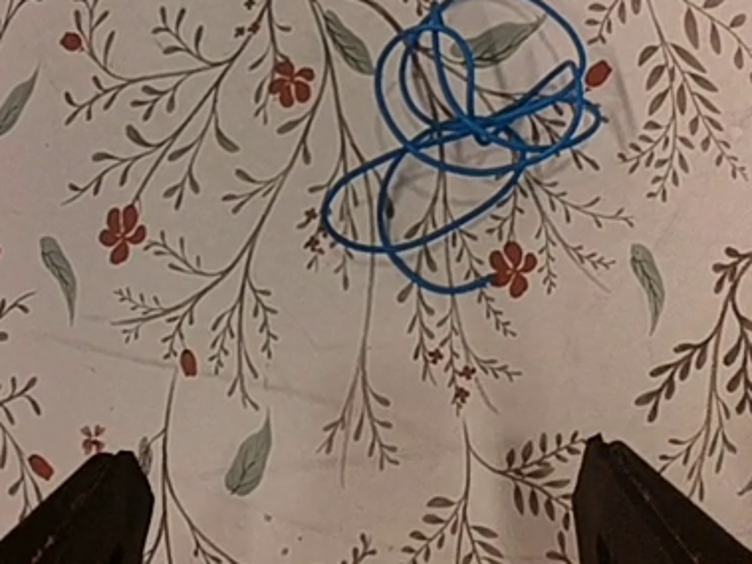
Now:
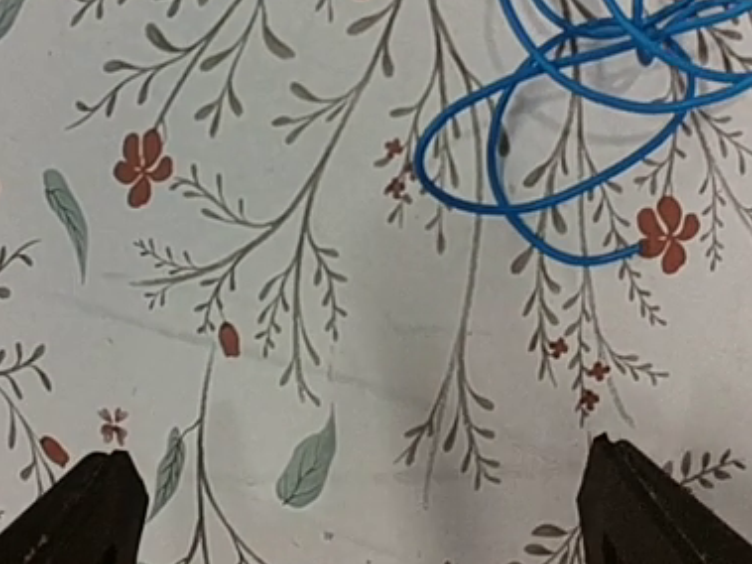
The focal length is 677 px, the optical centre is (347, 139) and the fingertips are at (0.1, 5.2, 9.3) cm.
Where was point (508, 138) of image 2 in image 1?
[393, 204]
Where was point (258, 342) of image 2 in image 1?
[211, 363]
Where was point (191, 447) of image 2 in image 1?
[157, 452]
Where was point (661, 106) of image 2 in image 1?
[504, 176]
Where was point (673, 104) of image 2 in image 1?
[512, 174]
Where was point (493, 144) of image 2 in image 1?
[382, 209]
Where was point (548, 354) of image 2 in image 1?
[428, 361]
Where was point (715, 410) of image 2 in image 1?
[561, 399]
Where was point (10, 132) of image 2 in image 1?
[12, 207]
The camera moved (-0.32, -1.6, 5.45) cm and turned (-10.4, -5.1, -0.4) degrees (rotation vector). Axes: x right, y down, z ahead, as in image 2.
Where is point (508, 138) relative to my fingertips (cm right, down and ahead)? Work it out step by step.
In image 1: (393, 204)
Lens distortion: small
Without the rotation = (393, 204) rotated by (10.4, 5.1, 0.4) degrees = (454, 81)
Disparity in y = 81 − 138 = -57 px
Pixels from centre = 81 − 139 = -58 px
Depth = (focal length × move down − pixels from centre × move ahead) / disparity = (677 × (-1.6) − (-58) × 5.45) / (-57) = (-1083.2 − (-316.1)) / (-57) = -767.1 / (-57) = 13.5 cm
Right of the camera = (x − centre x) × depth / focal length = (508 − 347) × 13.5 / 677 = 3.2 cm
Down from the camera = (y − centre y) × depth / focal length = (138 − 139) × 13.5 / 677 = 0.0 cm
From the fingertips = (right, down, depth) − fingertips = (3.2, 0.0, 13.5) − (0.1, 5.2, 9.3) = (3.1, -5.2, 4.2) cm
Between the fingers? no
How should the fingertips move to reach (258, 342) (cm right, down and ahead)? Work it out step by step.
In image 1: (211, 363)
Lens distortion: small
Without the rotation = (211, 363) rotated by (10.4, 5.1, 0.4) degrees = (276, 230)
Disparity in y = 230 − 342 = -112 px
Pixels from centre = 230 − 139 = 91 px
Depth = (focal length × move down − pixels from centre × move ahead) / disparity = (677 × (-1.6) − 91 × 5.45) / (-112) = (-1083.2 − 495.95) / (-112) = -1579.15 / (-112) = 14.1 cm
Right of the camera ≈ -1.9 cm
Down from the camera ≈ 4.4 cm
From the fingertips = (right, down, depth) − fingertips = (-1.9, 4.4, 14.1) − (0.1, 5.2, 9.3) = (-2.0, -0.8, 4.8) cm
Between the fingers? no
